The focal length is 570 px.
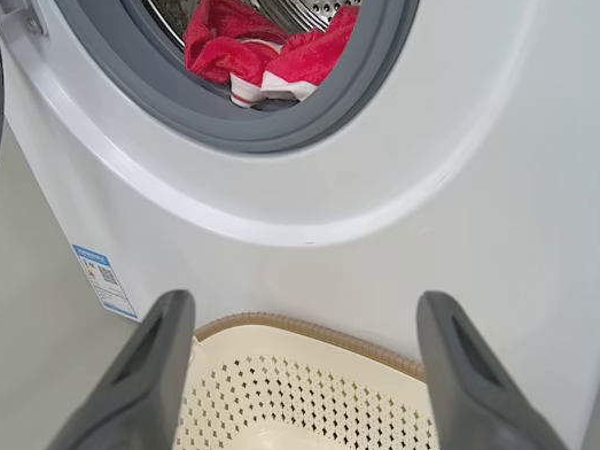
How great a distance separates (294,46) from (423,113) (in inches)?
6.35

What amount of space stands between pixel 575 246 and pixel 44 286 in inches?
30.44

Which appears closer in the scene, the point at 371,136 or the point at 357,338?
the point at 371,136

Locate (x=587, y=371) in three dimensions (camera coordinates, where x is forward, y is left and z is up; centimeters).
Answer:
(39.2, -19.7, -10.1)

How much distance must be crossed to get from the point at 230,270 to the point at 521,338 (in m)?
0.27

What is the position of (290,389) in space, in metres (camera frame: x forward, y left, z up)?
(0.571, 0.011, -0.168)

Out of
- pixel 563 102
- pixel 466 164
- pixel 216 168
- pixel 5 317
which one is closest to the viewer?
pixel 563 102

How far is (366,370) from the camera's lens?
19.69 inches

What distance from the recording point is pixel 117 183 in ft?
1.83

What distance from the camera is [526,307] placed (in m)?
0.39

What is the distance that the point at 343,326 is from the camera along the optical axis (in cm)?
51.0

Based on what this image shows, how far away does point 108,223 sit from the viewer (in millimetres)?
615

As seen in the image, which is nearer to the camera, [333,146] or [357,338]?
[333,146]

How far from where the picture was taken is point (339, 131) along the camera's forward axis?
0.41 meters

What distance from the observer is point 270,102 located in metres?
0.49

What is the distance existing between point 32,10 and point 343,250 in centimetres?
35.9

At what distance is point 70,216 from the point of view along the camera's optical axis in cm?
65.1

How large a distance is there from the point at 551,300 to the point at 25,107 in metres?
0.52

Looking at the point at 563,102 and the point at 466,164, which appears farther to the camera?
the point at 466,164

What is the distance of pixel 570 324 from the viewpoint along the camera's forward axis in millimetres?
376

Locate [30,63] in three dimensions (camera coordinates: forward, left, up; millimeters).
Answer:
(535, 265, 157)

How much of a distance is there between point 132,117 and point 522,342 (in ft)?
1.26

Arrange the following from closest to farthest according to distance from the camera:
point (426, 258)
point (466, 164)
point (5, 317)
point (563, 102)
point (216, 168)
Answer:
1. point (563, 102)
2. point (466, 164)
3. point (426, 258)
4. point (216, 168)
5. point (5, 317)
